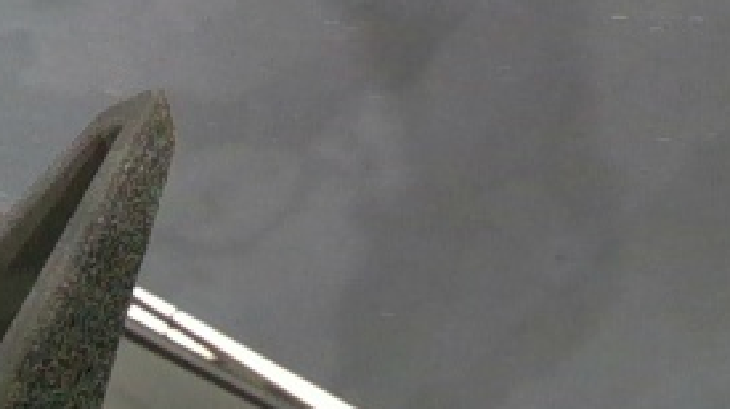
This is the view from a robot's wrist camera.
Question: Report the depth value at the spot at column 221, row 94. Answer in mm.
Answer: 253 mm

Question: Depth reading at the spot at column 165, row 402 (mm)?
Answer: 433 mm

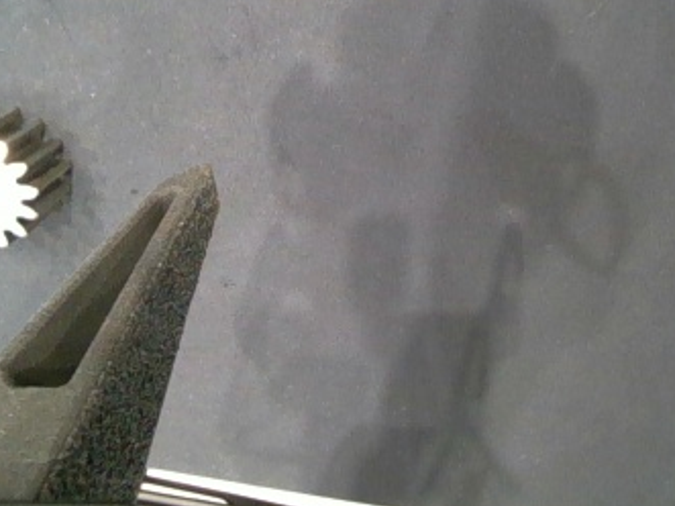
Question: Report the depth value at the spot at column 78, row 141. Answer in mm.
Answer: 285 mm

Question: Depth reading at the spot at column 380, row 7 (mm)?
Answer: 247 mm

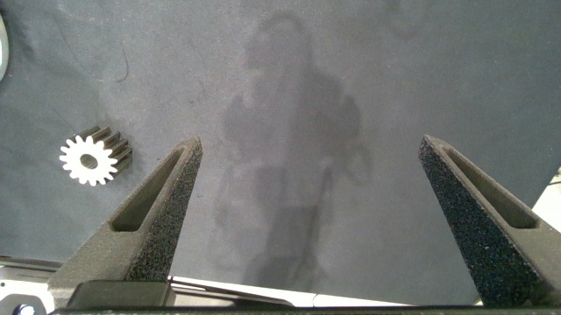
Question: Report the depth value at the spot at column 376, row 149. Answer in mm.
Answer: 293 mm

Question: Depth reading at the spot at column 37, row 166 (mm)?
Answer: 291 mm

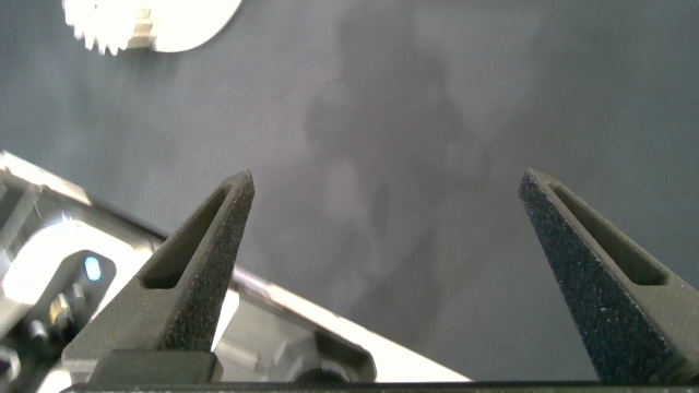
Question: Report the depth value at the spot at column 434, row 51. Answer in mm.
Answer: 272 mm

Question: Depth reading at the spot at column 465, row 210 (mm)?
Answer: 335 mm

